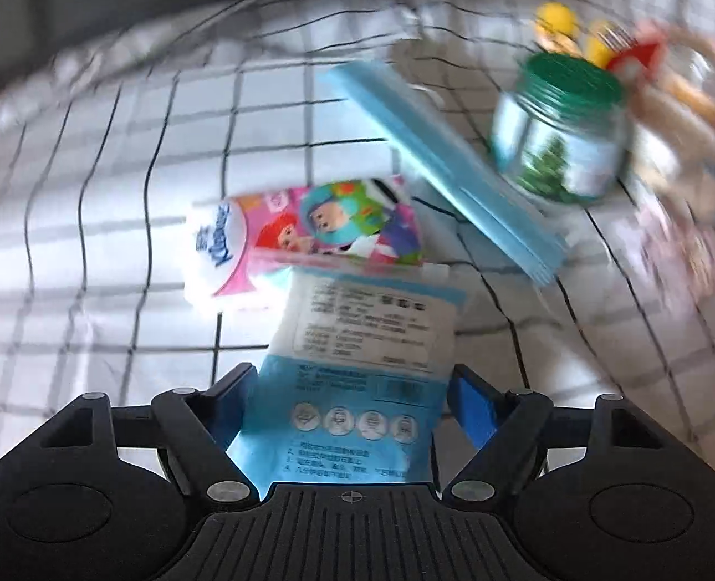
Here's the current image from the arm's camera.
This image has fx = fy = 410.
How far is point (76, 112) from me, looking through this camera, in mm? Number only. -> 235
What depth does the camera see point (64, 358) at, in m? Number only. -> 0.178
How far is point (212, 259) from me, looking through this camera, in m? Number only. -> 0.192
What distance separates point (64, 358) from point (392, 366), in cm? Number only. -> 17.3
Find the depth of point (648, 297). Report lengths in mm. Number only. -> 194
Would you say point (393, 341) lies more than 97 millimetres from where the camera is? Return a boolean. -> True
